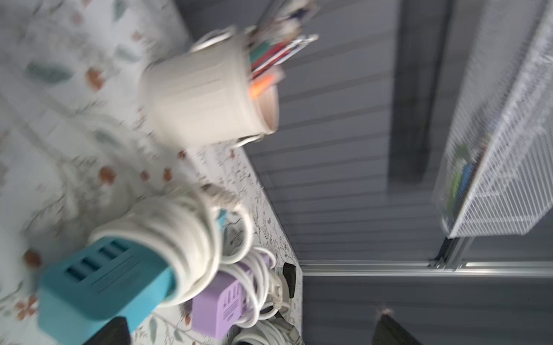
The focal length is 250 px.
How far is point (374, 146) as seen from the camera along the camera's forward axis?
20.72 inches

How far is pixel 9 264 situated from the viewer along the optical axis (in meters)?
0.123

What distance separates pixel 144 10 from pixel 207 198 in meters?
0.209

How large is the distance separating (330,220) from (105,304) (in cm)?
65.8

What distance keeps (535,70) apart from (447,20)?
0.134 metres

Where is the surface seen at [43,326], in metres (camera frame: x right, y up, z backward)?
(-0.130, -0.081, -0.121)

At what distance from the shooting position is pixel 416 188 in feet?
1.992

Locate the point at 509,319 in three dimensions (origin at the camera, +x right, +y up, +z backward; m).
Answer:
(0.592, -0.356, -0.686)

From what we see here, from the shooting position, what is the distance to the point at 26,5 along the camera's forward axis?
0.504 ft

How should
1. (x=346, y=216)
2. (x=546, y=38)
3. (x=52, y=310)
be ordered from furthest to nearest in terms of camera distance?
(x=346, y=216) > (x=546, y=38) > (x=52, y=310)

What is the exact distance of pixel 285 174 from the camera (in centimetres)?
60.3

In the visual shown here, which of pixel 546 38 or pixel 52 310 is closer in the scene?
pixel 52 310

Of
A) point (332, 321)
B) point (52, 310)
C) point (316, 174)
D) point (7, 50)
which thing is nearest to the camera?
point (52, 310)

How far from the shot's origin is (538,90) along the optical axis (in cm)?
29.6

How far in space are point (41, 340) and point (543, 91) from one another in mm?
484

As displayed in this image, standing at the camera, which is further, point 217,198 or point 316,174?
point 316,174

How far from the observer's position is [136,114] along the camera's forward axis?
227 millimetres

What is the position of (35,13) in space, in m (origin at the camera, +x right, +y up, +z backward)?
(-0.164, 0.101, -0.158)

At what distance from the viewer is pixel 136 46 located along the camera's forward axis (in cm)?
24.2

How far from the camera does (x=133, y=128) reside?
221 mm

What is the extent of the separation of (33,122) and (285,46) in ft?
0.749

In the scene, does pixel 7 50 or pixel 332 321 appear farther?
pixel 332 321

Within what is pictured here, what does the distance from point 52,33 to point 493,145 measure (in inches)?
18.30
